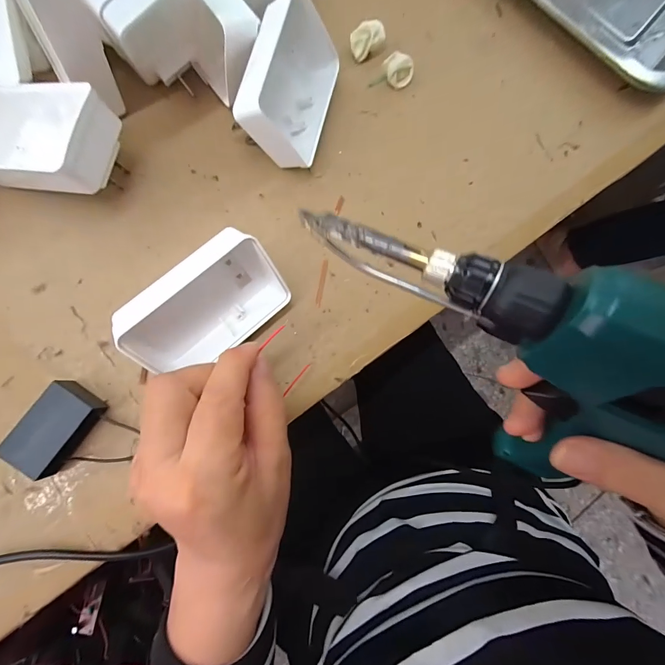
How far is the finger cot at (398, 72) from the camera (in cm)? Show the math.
Edges: (397, 50), (397, 90)
Actual size ≈ 3.0 cm
Apparent size = 90 - 50 = 40 px
Focal length ≈ 340 px
Distance from the camera = focal length × actual size / apparent size = 340 × 3.0 / 40 = 25.5 cm
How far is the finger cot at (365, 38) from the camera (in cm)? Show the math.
Edges: (364, 20), (364, 61)
Actual size ≈ 3.0 cm
Apparent size = 61 - 20 = 41 px
Distance from the camera = focal length × actual size / apparent size = 340 × 3.0 / 41 = 24.9 cm
